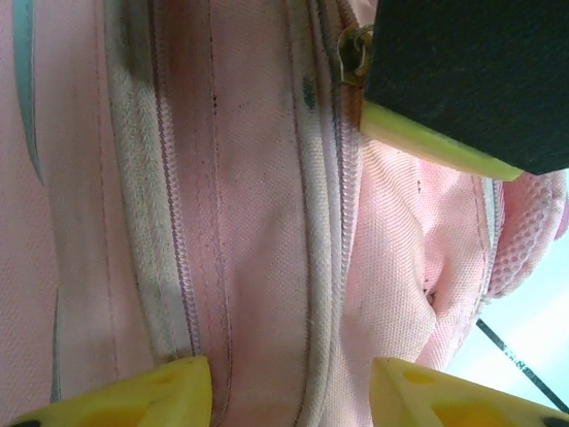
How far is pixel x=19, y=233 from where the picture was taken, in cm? 12.6 cm.
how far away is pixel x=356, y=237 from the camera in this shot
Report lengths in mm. The camera is 103 mm from pixel x=356, y=237.
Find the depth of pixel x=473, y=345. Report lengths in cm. That's 21.7 cm.
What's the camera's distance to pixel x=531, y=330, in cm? About 21.4 cm.
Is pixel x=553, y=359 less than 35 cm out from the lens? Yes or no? Yes.
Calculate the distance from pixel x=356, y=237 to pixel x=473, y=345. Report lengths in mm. I'd say 155 mm.
